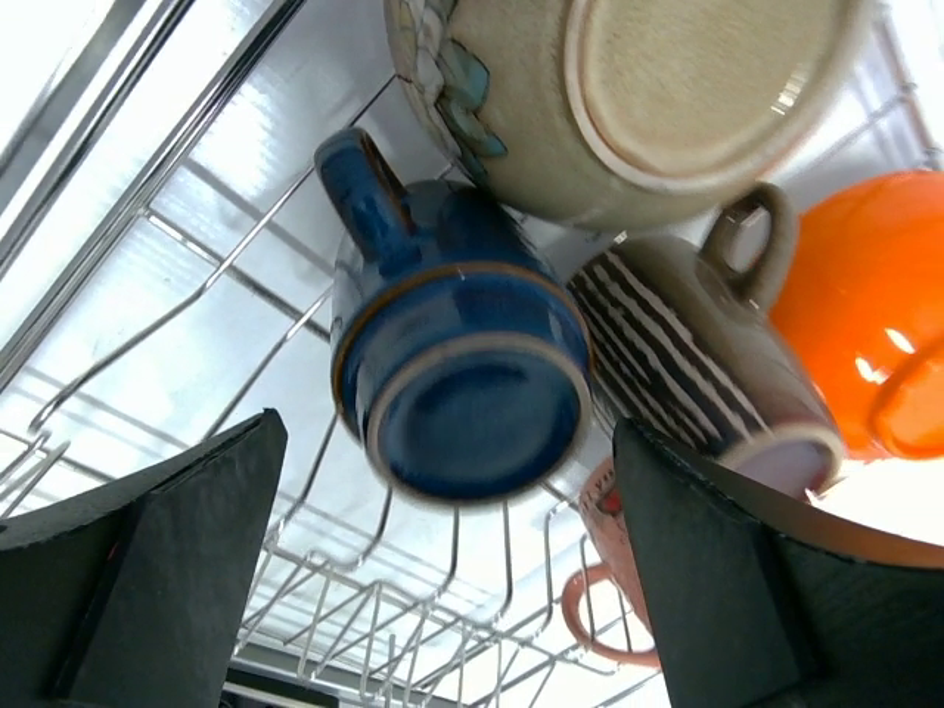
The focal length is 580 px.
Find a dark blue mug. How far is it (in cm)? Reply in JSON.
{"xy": [460, 339], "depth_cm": 11.4}
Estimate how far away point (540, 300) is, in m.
0.12
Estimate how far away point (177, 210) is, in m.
0.20
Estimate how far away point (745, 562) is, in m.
0.08
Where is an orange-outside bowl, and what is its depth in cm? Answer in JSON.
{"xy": [857, 310], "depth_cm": 18.5}
